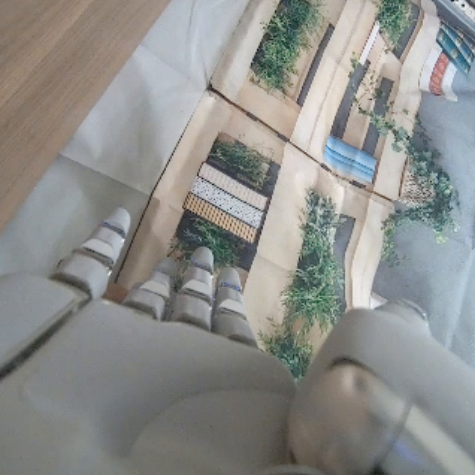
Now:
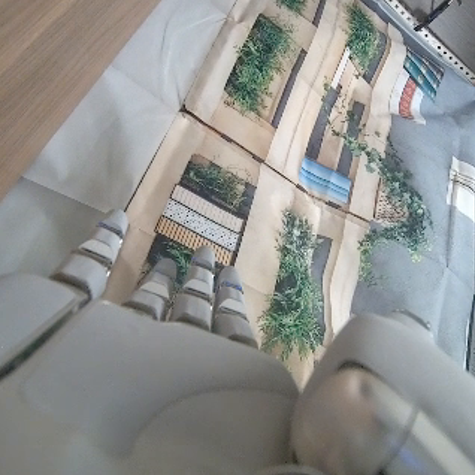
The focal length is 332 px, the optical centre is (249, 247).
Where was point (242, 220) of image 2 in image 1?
[266, 198]
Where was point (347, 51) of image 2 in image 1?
[377, 25]
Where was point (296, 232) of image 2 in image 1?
[319, 211]
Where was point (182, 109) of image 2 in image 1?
[209, 88]
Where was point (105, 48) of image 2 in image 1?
[136, 27]
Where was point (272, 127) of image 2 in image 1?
[297, 105]
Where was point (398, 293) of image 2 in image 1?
[420, 274]
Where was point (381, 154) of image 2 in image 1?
[409, 133]
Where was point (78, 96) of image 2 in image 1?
[111, 75]
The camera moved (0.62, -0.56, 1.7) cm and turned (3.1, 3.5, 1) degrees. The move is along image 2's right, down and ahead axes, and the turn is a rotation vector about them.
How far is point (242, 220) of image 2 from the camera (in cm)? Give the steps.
In image 1: (266, 198)
Lens distortion: small
Corrected for the turn = (266, 198) rotated by (-3.1, -3.5, -1) degrees = (245, 216)
Disparity in y = 216 - 220 = -4 px, too small to triangulate
Depth ≈ 58.0 cm
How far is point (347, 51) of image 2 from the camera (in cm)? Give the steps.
In image 1: (377, 25)
Lens distortion: small, but non-square pixels can throw off triangulation
Depth ≈ 82.3 cm
